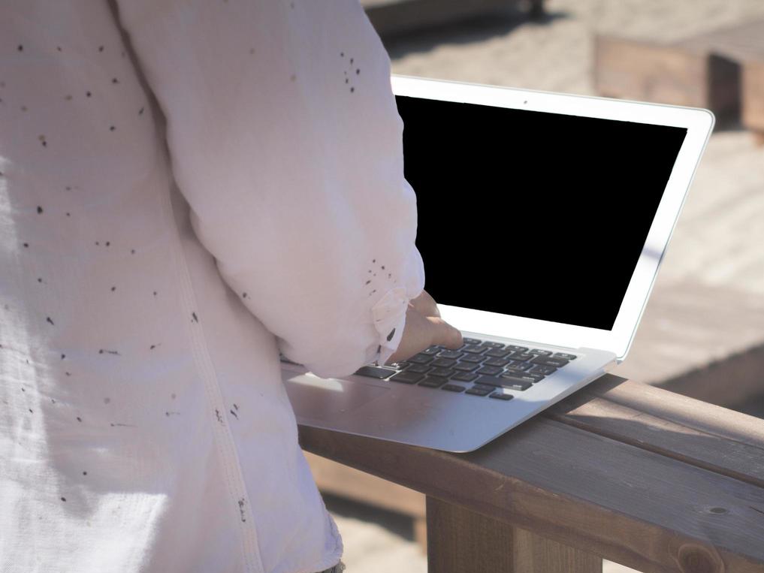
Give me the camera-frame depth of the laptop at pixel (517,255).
1.51 m.
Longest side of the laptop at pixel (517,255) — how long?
0.31 m.
